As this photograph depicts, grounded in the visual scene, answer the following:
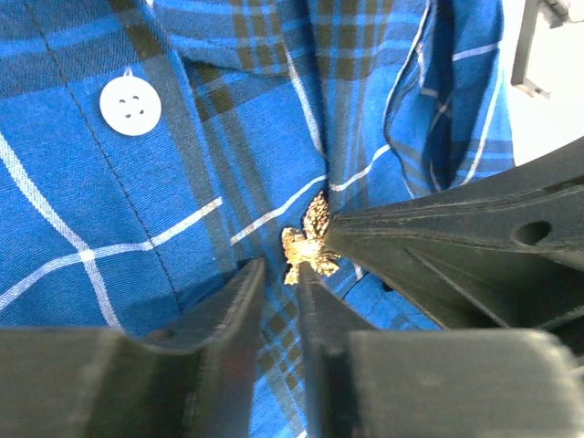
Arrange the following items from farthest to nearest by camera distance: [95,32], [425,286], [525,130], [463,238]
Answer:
[525,130] > [425,286] > [463,238] > [95,32]

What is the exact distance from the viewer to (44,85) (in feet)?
0.287

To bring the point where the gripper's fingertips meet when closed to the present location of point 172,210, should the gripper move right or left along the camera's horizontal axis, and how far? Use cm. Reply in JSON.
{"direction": "left", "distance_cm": 3.2}

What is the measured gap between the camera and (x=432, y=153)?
211 millimetres

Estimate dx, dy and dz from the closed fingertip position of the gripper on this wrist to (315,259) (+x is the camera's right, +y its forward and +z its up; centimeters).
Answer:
(1.6, 1.4, 0.2)

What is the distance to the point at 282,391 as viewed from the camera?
6.34 inches

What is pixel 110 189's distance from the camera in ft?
0.335

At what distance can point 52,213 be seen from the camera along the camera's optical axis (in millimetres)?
98

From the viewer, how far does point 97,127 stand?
9.3 cm

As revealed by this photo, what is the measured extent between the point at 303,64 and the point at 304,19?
0.016 meters

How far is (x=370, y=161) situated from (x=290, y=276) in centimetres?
6.5

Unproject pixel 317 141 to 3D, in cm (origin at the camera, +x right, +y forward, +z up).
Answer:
(0.9, 14.7, 3.3)

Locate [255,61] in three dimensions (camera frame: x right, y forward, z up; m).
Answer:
(-0.014, 0.122, 0.056)

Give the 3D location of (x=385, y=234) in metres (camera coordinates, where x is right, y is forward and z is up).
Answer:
(0.035, 0.137, -0.004)

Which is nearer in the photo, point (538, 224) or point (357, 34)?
point (538, 224)

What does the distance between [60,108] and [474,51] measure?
191 millimetres

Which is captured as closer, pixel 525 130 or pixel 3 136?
pixel 3 136

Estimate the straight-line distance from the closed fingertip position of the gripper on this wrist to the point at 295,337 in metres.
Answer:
0.038

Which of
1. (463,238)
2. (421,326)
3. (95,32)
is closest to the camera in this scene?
(95,32)

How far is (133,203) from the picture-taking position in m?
0.106

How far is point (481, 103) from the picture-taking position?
0.193m

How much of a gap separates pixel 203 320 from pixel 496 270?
101mm

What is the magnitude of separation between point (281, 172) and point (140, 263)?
60mm

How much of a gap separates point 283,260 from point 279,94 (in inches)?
2.66

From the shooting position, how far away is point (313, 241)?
0.521ft

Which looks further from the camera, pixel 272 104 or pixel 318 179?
pixel 318 179

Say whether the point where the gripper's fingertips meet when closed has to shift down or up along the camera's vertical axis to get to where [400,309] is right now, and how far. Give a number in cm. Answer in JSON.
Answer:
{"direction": "down", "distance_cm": 3.0}
